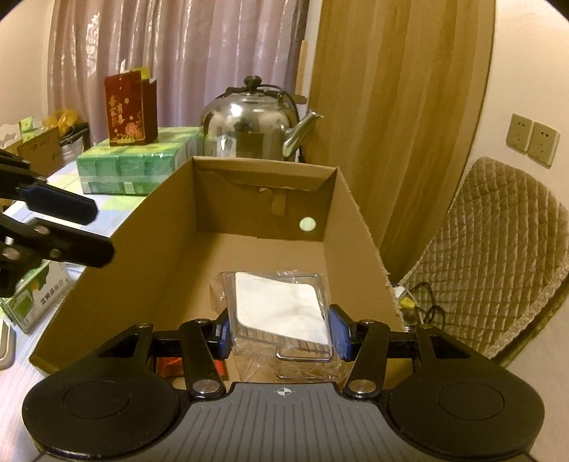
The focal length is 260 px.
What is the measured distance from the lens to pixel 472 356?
0.06 m

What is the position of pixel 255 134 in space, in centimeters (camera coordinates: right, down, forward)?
(-5.1, -22.2, 49.8)

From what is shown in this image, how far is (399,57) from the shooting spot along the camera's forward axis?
0.49 meters

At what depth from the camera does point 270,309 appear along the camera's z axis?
0.417 ft

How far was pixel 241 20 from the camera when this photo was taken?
1027 millimetres

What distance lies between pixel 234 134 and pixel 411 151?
18.27 inches

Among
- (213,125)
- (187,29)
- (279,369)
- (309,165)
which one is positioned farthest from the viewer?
(187,29)

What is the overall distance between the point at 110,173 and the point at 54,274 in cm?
29.0

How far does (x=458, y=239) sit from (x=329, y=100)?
1.558ft

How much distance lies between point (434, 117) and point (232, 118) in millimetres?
520

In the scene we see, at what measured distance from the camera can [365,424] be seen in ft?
0.14

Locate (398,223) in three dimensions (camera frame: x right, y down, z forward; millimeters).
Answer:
(359, -69, 762)

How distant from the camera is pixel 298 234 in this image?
0.42 m

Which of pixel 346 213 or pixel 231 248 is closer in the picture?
pixel 346 213

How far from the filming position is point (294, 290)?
0.453ft

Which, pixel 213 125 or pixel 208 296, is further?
pixel 213 125

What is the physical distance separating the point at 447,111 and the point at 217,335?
76.7 cm

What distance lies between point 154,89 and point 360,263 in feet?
1.83

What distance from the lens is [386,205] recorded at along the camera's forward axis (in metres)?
0.73

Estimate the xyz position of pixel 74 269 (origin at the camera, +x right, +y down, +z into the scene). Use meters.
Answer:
(-0.316, 0.035, 0.316)

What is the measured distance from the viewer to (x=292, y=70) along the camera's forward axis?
117.8 cm

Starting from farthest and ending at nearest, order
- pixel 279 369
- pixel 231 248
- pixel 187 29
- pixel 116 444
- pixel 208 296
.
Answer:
pixel 187 29
pixel 231 248
pixel 208 296
pixel 279 369
pixel 116 444
